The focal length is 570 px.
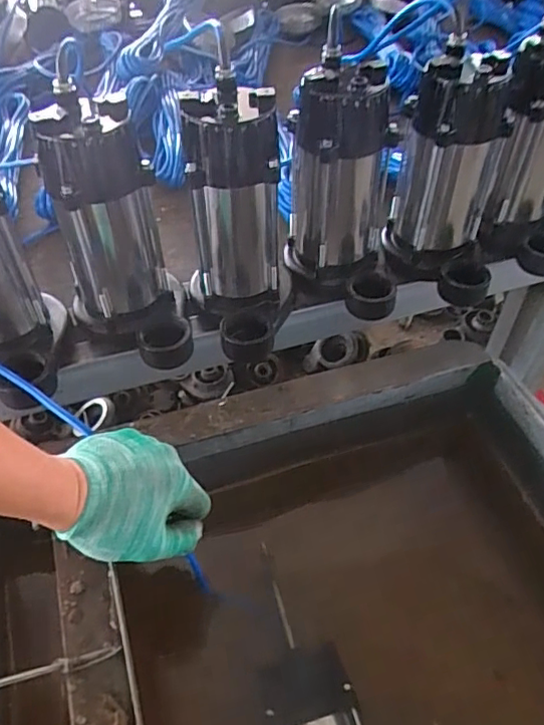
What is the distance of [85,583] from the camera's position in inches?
17.94

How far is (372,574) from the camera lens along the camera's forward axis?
0.582 m

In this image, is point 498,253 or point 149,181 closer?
point 149,181

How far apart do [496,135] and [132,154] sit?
36.6 centimetres

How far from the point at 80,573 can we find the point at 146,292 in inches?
11.55

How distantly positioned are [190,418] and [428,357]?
26.2 cm

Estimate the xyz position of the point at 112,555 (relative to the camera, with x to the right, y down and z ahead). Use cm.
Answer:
(-11.8, 14.3, 42.2)

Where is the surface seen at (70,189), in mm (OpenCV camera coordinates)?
(-170, -147, 481)

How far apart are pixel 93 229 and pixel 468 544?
479mm

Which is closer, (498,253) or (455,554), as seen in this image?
(455,554)

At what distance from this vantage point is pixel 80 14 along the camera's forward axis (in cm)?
109.9

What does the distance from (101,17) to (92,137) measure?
2.550 feet

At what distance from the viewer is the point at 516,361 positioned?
0.931m

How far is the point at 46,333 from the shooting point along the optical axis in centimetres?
57.9

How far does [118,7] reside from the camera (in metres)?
1.058

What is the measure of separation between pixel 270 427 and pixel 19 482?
0.898 feet

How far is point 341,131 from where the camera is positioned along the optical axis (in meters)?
0.541

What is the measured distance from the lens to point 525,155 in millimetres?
651

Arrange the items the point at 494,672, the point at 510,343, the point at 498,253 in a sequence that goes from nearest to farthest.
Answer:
the point at 494,672
the point at 498,253
the point at 510,343

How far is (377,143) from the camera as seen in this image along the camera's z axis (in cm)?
56.3

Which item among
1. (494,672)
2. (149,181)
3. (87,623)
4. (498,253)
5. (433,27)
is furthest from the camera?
(433,27)

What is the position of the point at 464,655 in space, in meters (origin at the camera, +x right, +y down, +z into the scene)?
(0.189, 0.288, 0.559)

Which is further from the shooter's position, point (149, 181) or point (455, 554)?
point (455, 554)
